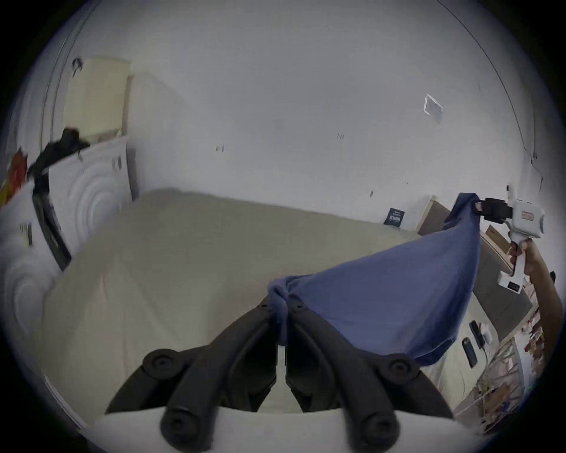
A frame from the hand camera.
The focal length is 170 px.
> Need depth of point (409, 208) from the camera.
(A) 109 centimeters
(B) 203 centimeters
(A) 109 centimeters
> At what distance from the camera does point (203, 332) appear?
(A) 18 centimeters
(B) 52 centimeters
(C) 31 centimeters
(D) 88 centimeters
(C) 31 centimeters
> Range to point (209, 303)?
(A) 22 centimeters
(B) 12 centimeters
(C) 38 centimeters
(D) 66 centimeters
(C) 38 centimeters
